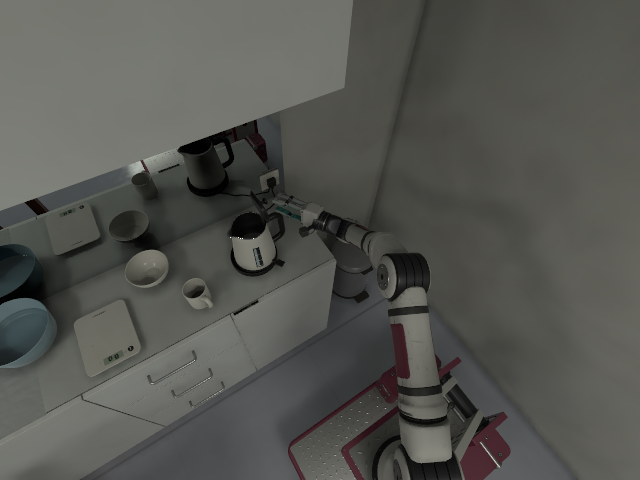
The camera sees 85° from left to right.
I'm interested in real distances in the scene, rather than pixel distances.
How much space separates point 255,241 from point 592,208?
1.08 m

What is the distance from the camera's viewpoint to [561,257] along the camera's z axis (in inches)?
50.02

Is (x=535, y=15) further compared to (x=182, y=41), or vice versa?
(x=535, y=15)

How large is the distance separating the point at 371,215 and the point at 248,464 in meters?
1.57

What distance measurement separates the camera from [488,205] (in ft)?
4.77

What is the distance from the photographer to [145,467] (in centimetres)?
169.5

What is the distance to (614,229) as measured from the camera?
3.521 feet

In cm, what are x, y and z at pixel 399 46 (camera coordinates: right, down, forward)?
(31.2, -76.0, 137.8)

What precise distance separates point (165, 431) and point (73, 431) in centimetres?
65.6

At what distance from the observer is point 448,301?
2.02 meters

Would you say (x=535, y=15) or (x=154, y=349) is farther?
(x=154, y=349)

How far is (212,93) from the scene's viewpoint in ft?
2.13

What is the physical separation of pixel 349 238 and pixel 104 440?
4.365 feet

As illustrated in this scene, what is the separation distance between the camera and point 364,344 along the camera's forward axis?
2061 millimetres

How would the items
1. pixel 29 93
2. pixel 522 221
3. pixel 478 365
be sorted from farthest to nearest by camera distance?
pixel 478 365
pixel 522 221
pixel 29 93

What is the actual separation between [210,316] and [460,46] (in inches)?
51.37

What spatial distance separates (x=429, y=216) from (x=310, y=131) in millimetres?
784

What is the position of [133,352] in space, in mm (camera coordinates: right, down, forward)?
(-610, 368, 1147)

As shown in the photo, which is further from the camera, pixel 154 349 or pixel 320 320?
pixel 320 320

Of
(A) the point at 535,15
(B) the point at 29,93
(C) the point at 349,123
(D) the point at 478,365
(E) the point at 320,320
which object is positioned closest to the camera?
(B) the point at 29,93

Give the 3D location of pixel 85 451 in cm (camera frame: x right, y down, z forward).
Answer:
(-93.3, 84.2, 139.6)

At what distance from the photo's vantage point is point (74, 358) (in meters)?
1.15

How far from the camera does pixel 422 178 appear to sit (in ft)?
5.70
